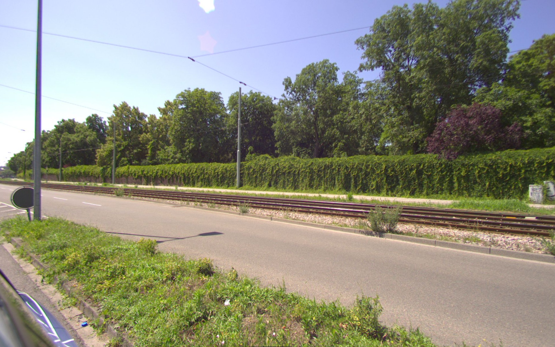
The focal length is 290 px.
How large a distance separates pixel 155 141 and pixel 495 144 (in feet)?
164

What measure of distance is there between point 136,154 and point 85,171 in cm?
1493

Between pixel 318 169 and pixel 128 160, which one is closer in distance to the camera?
pixel 318 169

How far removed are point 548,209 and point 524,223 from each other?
12.6 ft

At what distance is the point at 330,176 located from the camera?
926 inches

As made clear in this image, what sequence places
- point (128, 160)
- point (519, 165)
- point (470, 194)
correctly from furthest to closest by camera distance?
point (128, 160), point (470, 194), point (519, 165)

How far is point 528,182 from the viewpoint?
15887 mm

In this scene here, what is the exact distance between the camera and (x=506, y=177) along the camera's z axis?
16.5m

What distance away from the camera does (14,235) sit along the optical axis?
6583 mm

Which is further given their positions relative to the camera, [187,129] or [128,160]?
[128,160]

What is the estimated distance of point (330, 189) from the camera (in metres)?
23.4

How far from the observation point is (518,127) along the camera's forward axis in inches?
693

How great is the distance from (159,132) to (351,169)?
4140 cm

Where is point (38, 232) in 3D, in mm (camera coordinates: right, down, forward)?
(-5029, 1251, 6190)

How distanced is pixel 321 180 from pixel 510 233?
1617 centimetres

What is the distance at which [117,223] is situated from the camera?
369 inches

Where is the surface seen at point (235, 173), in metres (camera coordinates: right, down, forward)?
(-4.02, 0.07, 30.80)

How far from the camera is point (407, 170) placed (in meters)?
19.8

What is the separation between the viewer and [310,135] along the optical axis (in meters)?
36.4

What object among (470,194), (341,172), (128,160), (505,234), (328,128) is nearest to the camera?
(505,234)

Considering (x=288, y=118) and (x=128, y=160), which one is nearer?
(x=288, y=118)

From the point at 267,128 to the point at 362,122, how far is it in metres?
19.0

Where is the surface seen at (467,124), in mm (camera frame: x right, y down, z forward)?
(12073, -2878, 17886)
